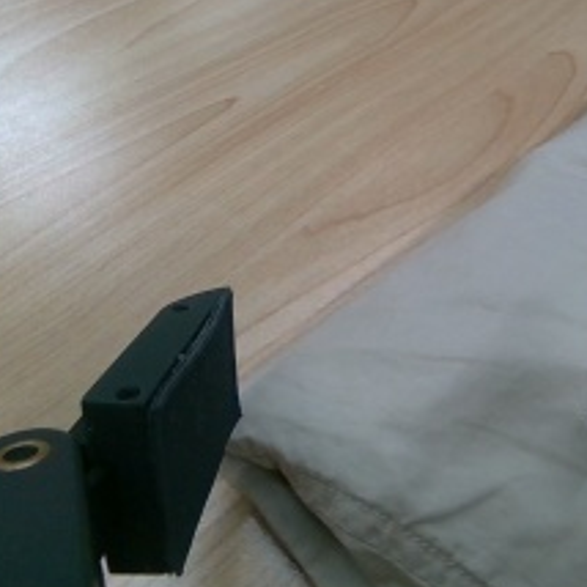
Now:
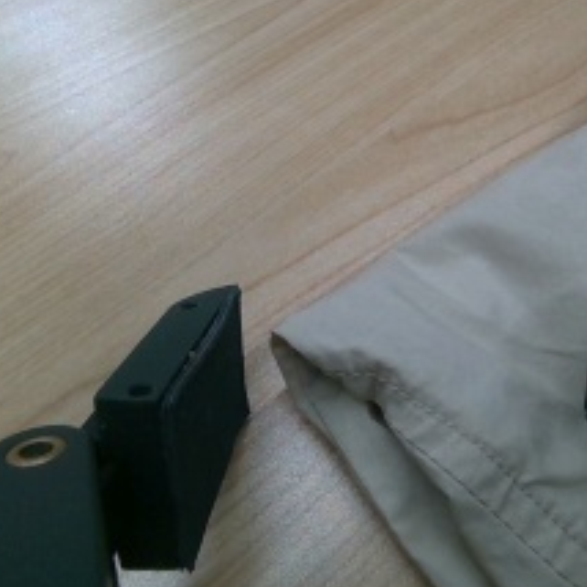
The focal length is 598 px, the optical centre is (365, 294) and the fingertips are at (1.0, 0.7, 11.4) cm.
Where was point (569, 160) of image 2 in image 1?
[462, 240]
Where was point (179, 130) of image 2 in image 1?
[119, 227]
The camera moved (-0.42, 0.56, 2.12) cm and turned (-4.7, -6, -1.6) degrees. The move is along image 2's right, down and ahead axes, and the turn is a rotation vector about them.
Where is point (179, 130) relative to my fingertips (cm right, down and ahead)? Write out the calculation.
Same point in image 1: (119, 227)
Lens distortion: small
Without the rotation = (119, 227) rotated by (4.7, 6, 1.6) degrees = (189, 174)
Shift in y = 174 − 130 = 44 px
Pixels from centre = 174 − 294 = -120 px
Depth = (focal length × move down − pixels from centre × move ahead) / shift = (598 × 0.56 − (-120) × 2.12) / 44 = (334.88 − (-254.4)) / 44 = 589.28 / 44 = 13.4 cm
Right of the camera = (x − centre x) × depth / focal length = (179 − 365) × 13.4 / 598 = -4.2 cm
Down from the camera = (y − centre y) × depth / focal length = (130 − 294) × 13.4 / 598 = -3.7 cm
Offset = (right, down, depth) − fingertips = (-4.2, -3.7, 13.4) − (1.0, 0.7, 11.4) = (-5.2, -4.4, 2.0) cm
Between the fingers? no
